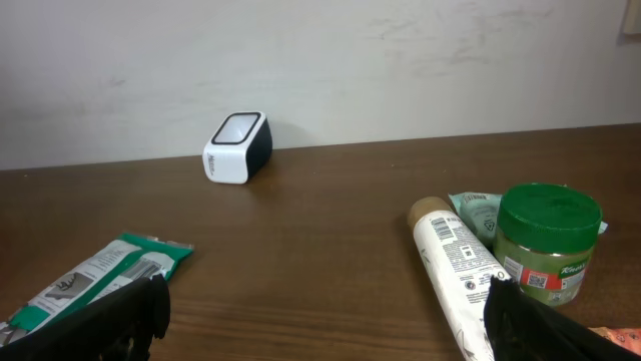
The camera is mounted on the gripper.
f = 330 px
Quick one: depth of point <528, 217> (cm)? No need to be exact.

Maybe 24 cm.

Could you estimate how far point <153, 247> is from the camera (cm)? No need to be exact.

Depth: 41 cm.

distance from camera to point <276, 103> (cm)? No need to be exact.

Its depth is about 62 cm.

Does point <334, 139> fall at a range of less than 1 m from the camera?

Yes

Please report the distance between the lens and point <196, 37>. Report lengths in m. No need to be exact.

Its depth is about 0.59 m.

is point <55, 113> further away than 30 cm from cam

Yes

